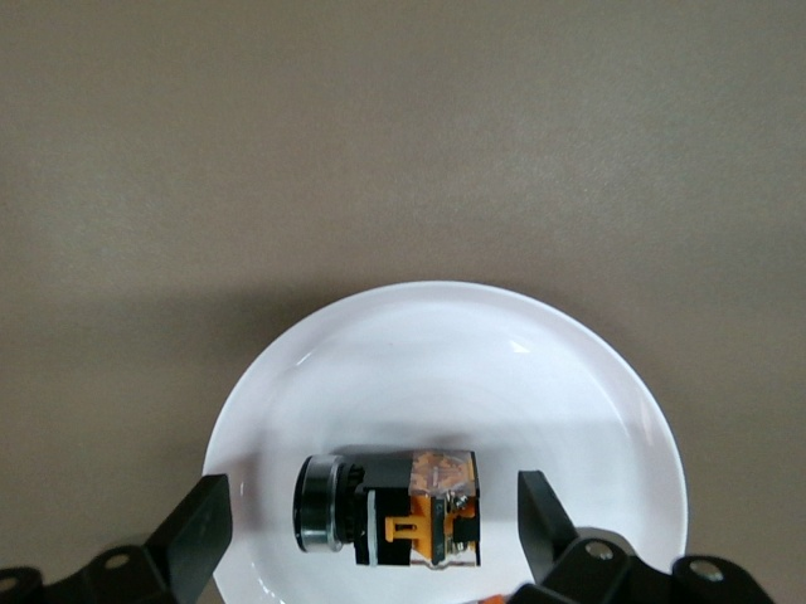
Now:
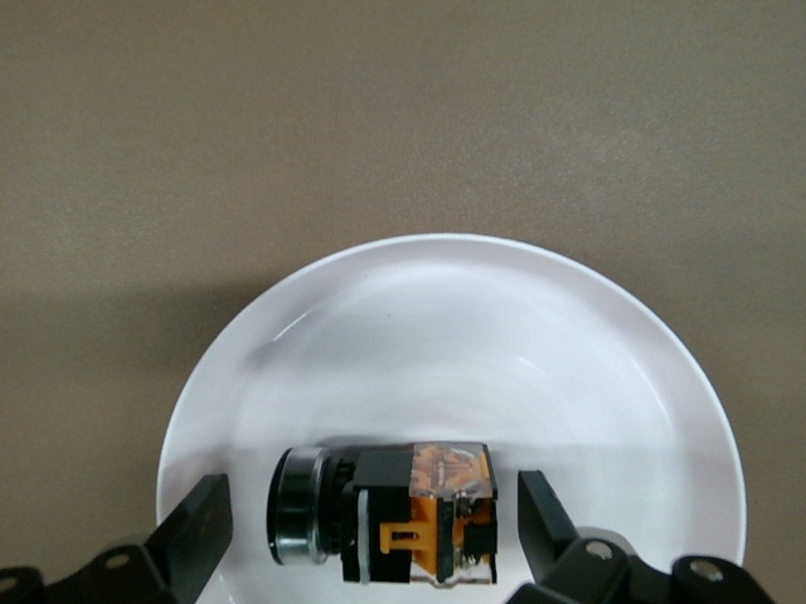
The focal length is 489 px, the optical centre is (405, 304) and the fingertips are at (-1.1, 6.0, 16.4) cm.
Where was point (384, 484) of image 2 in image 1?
[387, 486]
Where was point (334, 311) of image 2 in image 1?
[345, 341]
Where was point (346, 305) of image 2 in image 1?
[355, 336]
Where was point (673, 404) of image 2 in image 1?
[626, 413]
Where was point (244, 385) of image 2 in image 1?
[272, 403]
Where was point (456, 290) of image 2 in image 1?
[447, 323]
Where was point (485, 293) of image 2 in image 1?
[471, 326]
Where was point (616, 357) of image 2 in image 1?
[580, 376]
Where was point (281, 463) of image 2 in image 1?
[304, 469]
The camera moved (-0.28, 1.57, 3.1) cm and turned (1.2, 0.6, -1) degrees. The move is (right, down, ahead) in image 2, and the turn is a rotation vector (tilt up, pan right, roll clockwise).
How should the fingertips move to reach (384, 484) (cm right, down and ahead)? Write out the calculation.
In image 1: (387, 486)
Lens distortion: small
Without the rotation = (387, 486) rotated by (-1.2, -0.6, 1) degrees = (378, 497)
Parallax in y = 497 - 484 = 13 px
Pixels from centre = 497 - 304 = 193 px
Depth = (focal length * move down - pixels from centre * move ahead) / parallax = (489 * 1.57 - 193 * 3.1) / 13 = (767.73 - 598.3) / 13 = 169.43 / 13 = 13.0 cm
Right of the camera = (x - centre x) * depth / focal length = (384 - 405) * 13.0 / 489 = -0.6 cm
Down from the camera = (y - centre y) * depth / focal length = (484 - 304) * 13.0 / 489 = 4.8 cm
From the fingertips = (right, down, depth) - fingertips = (-0.6, 4.8, 13.0) - (-1.1, 6.0, 16.4) = (0.5, -1.2, -3.4) cm
Would closing now pinch that exact spot? maybe
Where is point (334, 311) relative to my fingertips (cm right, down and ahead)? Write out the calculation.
In image 1: (345, 341)
Lens distortion: small
Without the rotation = (345, 341) rotated by (-1.2, -0.6, 1) degrees = (339, 350)
Parallax in y = 350 - 311 = 39 px
Pixels from centre = 350 - 304 = 46 px
Depth = (focal length * move down - pixels from centre * move ahead) / parallax = (489 * 1.57 - 46 * 3.1) / 39 = (767.73 - 142.6) / 39 = 625.13 / 39 = 16.0 cm
Right of the camera = (x - centre x) * depth / focal length = (334 - 405) * 16.0 / 489 = -2.3 cm
Down from the camera = (y - centre y) * depth / focal length = (311 - 304) * 16.0 / 489 = 0.2 cm
From the fingertips = (right, down, depth) - fingertips = (-2.3, 0.2, 16.0) - (-1.1, 6.0, 16.4) = (-1.2, -5.8, -0.4) cm
Would closing now pinch that exact spot? no
